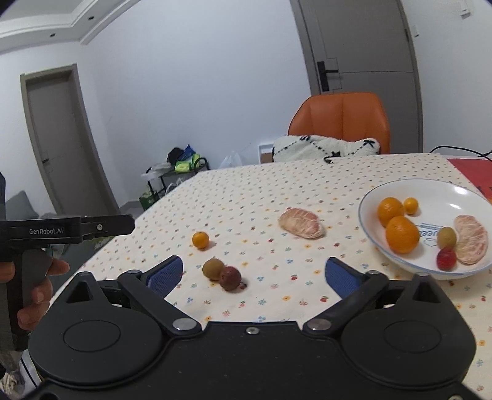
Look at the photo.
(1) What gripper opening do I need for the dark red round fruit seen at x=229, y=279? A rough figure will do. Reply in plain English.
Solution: That'd be about 24 millimetres.
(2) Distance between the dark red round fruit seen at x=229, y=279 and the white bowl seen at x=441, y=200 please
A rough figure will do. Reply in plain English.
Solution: That's roughly 317 millimetres.
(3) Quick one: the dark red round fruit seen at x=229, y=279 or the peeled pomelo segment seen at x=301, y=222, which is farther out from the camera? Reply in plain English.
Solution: Farther: the peeled pomelo segment
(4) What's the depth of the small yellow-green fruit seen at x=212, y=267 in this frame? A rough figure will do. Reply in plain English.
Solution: It's roughly 253 millimetres from the lens.
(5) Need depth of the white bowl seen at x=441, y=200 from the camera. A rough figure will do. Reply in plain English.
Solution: It's roughly 255 millimetres from the lens.
